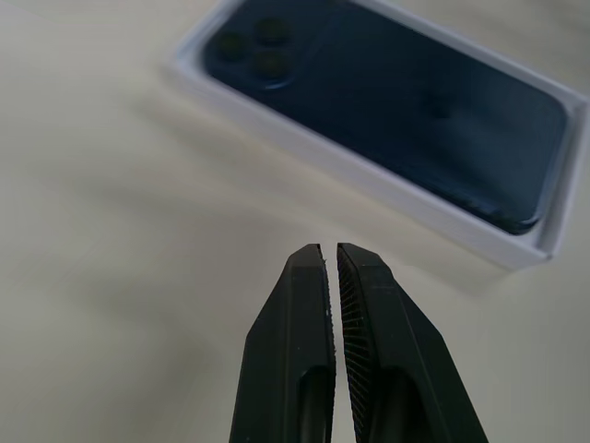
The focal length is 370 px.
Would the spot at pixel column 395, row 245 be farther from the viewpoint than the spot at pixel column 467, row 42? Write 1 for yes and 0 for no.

0

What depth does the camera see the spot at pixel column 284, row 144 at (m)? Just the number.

0.153

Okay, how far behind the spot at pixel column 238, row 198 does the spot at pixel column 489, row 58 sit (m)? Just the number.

0.027

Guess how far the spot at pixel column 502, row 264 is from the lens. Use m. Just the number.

0.147

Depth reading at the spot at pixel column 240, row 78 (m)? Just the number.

0.152

